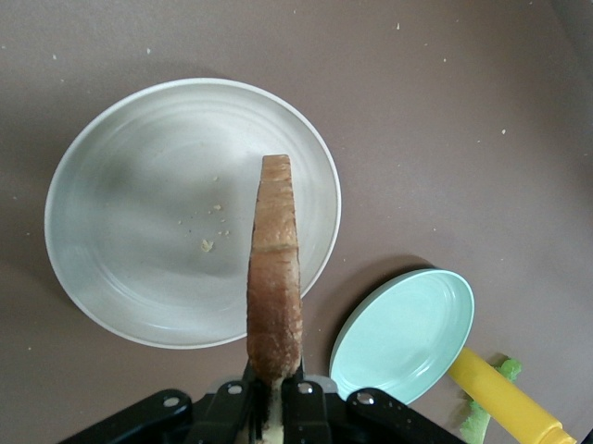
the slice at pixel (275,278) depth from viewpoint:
12.0 cm
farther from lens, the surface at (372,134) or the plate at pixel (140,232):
the surface at (372,134)
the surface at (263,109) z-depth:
23.9 cm
